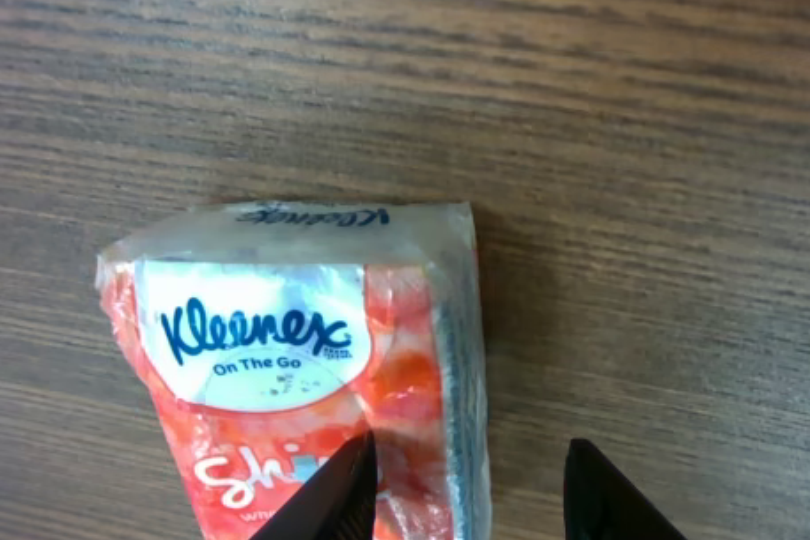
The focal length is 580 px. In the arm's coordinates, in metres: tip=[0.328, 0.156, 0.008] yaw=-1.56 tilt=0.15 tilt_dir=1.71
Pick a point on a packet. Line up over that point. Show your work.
Packet: at (291, 308)
Where the gripper would land: (467, 466)
Offset right in the picture ~ -0.025 m
Offset up in the picture ~ 0.030 m
Picture right, in the arm's axes = (cos(yaw), sin(yaw)) = (cos(-1.56), sin(-1.56)) = (0.011, -1.000)
Picture up, in the arm's axes = (-sin(yaw), cos(yaw)) = (1.000, 0.011)
Move = offset right * picture right + offset up * picture up = -0.025 * (0.011, -1.000) + 0.030 * (1.000, 0.011) = (0.030, 0.025) m
Target = tip + move = (0.328, 0.156) + (0.030, 0.025) = (0.358, 0.181) m
Length of the move = sqrt(0.030**2 + 0.025**2) = 0.039 m
Lined up before moving (within 0.02 m)? 0.039 >= 0.02, so no
